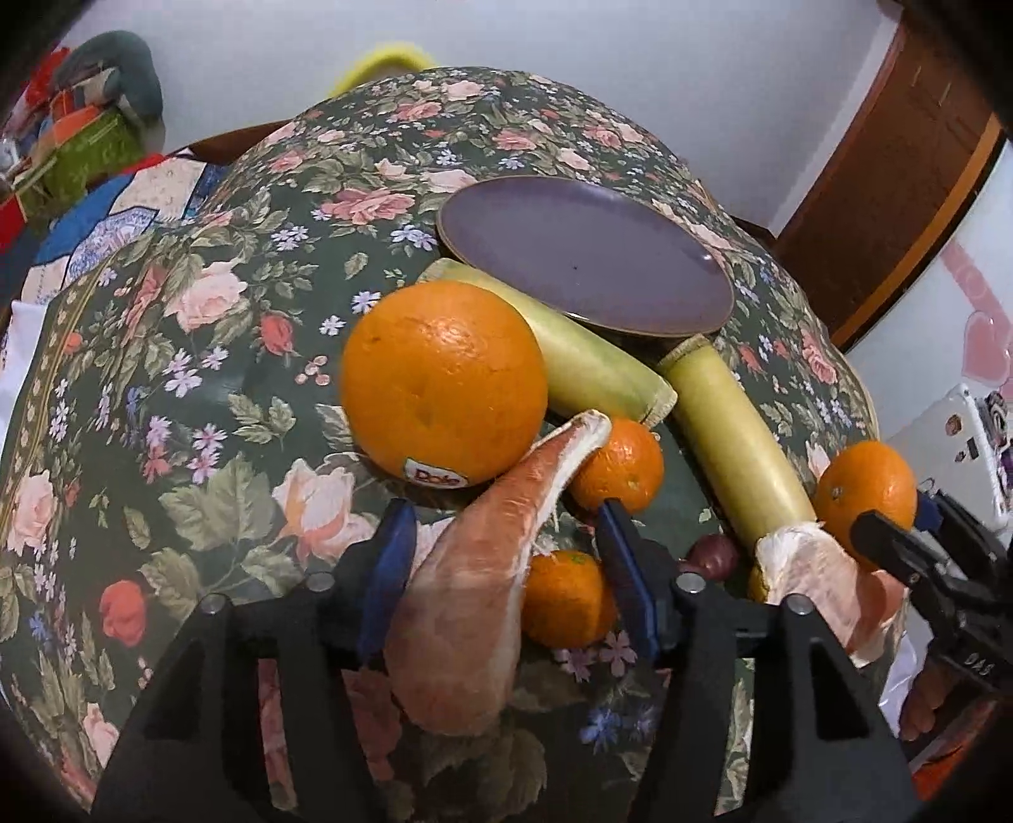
Against the large Dole orange at x=444, y=384, is the purple plate at x=592, y=252 nearer to or farther from the camera? Reply closer or farther.
farther
Is the measured width of the large Dole orange at x=444, y=384 above 0.1 m? Yes or no?
no
in the photo, does the purple plate at x=592, y=252 have to go down or up to get to the large Dole orange at x=444, y=384?
down
